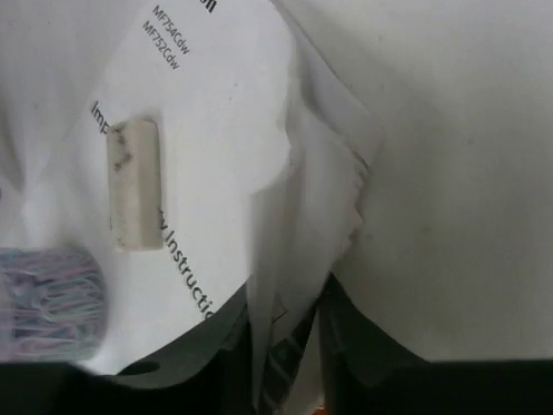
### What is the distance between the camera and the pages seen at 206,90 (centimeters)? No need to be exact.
18 centimeters

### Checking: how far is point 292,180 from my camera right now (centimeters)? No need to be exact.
12 centimeters

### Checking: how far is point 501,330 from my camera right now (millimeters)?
123 millimeters

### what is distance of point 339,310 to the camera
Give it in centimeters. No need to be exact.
11 centimeters

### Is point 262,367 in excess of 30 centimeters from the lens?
no

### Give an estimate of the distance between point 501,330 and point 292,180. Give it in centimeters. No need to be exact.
8 centimeters

